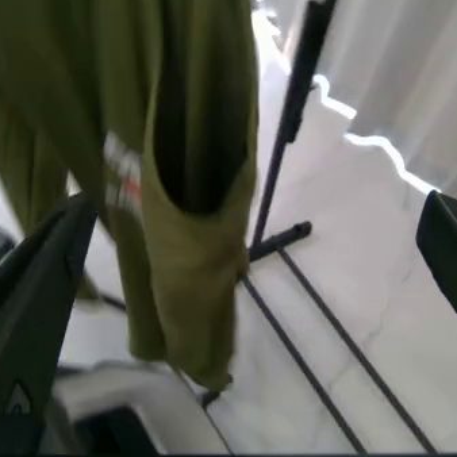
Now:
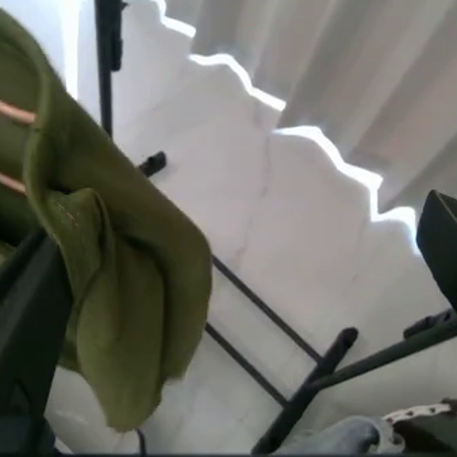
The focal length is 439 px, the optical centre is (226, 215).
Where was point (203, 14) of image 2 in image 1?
[367, 99]
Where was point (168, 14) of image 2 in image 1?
[330, 95]
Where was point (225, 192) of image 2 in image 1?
[364, 270]
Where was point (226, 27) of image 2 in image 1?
[385, 113]
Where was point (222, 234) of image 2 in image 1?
[358, 313]
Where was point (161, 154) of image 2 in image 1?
[307, 224]
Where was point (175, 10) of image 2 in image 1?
[337, 92]
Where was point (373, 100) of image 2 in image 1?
out of view
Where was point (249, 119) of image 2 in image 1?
[398, 202]
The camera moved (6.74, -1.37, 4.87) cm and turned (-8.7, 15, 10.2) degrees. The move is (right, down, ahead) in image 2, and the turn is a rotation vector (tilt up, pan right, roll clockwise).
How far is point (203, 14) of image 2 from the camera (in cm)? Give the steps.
Same point in image 1: (367, 99)
Lens distortion: small
With the camera's turn undone = (367, 99) rotated by (8.7, -15, -10.2) degrees = (224, 17)
Disparity in x = 224 − 203 = 21 px
Pixels from centre = 224 − 226 = -2 px
Depth = (focal length × move right − pixels from centre × move ahead) ÷ disparity = (439 × 6.74 − (-2) × 4.87) ÷ 21 = (2958.86 − (-9.74)) ÷ 21 = 2968.6 ÷ 21 = 141.4 cm
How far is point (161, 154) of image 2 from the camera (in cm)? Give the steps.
Same point in image 1: (307, 224)
Lens distortion: small
With the camera's turn undone = (307, 224) rotated by (8.7, -15, -10.2) degrees = (186, 153)
Disparity in x = 186 − 161 = 25 px
Pixels from centre = 186 − 226 = -40 px
Depth = (focal length × move right − pixels from centre × move ahead) ÷ disparity = (439 × 6.74 − (-40) × 4.87) ÷ 25 = (2958.86 − (-194.8)) ÷ 25 = 3153.66 ÷ 25 = 126.1 cm
